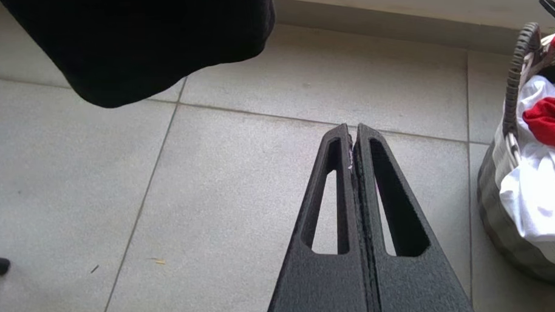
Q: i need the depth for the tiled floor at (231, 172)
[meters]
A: I'd say 0.768 m.
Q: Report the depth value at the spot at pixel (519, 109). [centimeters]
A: It's about 43.6 cm away.
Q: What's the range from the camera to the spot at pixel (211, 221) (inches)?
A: 28.8 in from the camera.
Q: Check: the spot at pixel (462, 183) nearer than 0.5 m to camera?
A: No.
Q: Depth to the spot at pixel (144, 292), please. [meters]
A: Around 0.688 m.
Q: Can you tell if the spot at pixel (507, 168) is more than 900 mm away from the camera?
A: No.
